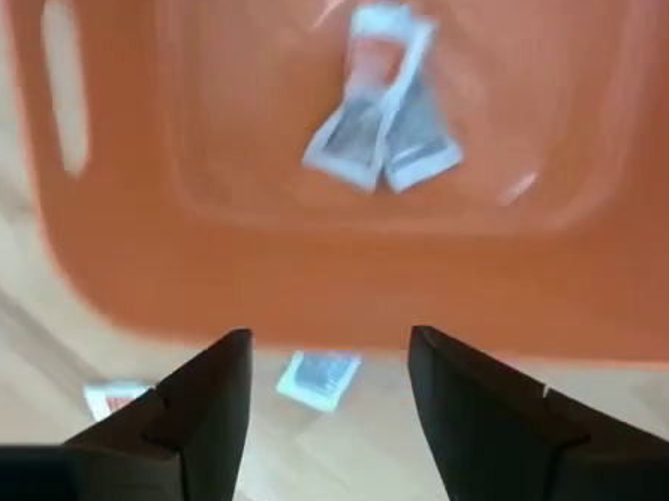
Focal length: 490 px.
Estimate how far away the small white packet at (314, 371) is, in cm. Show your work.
Real size ≈ 3.0 cm
Edge pixels: (291, 360), (346, 388)
Size in pixels = √((346 - 291)² + (388 - 360)²) = 62 px
Depth = focal length · real size / size in pixels = 490 · 3.0 / 62 = 23.7 cm
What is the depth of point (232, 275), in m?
0.18
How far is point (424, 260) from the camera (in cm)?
19.0
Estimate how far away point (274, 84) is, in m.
0.19
